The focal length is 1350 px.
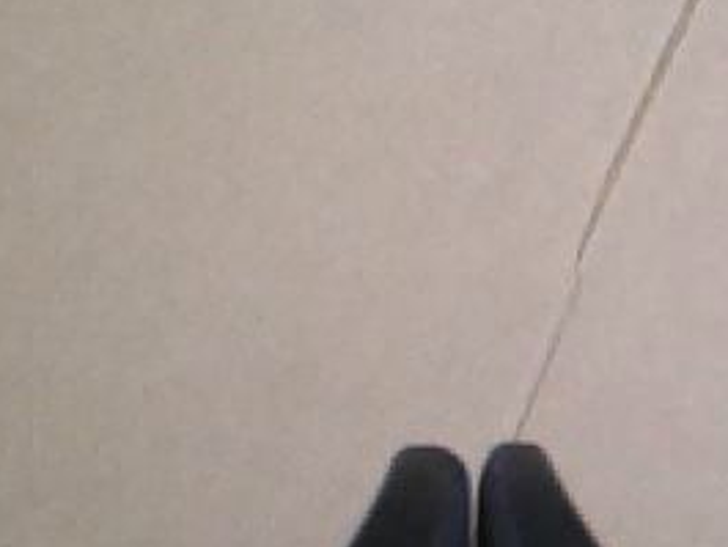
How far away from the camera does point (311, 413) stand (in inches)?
11.75

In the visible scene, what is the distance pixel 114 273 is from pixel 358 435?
0.067 m

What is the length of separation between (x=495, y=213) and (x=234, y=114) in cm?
6.7

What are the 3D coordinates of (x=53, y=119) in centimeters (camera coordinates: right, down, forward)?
(-7.3, -3.7, 32.6)

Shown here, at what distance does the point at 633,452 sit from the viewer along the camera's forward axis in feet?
0.969

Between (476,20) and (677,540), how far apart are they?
134mm

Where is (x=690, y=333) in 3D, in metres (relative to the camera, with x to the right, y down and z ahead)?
(0.074, 0.014, 0.305)

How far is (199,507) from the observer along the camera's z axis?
291 millimetres

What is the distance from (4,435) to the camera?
29.8 cm

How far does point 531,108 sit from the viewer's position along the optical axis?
12.85 inches

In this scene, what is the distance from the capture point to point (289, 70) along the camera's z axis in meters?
0.330

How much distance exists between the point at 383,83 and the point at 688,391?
0.103 m

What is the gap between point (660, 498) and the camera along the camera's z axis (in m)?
0.291

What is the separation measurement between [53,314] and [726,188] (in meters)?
0.158

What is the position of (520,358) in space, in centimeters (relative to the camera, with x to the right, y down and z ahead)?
(3.5, 1.9, 30.3)

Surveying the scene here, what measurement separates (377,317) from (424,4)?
0.084 metres

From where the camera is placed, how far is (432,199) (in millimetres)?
317

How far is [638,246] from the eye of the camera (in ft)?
1.027
